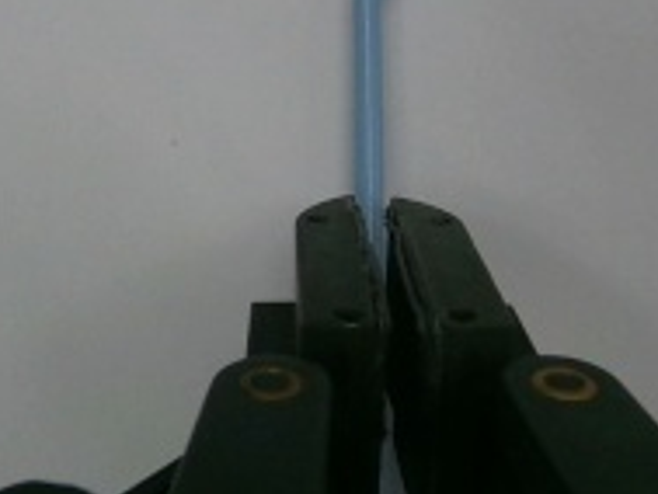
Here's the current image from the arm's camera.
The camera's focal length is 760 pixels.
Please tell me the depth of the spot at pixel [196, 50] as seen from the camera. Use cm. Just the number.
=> 12.0
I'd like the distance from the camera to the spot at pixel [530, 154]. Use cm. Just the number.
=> 11.5
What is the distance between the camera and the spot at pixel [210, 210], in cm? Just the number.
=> 11.5
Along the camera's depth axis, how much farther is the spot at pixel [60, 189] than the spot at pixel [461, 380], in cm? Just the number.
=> 4.6
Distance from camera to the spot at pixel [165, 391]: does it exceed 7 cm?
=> Yes.
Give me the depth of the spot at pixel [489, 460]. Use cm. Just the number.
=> 7.2
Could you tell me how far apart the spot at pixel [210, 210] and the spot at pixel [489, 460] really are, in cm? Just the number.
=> 6.0
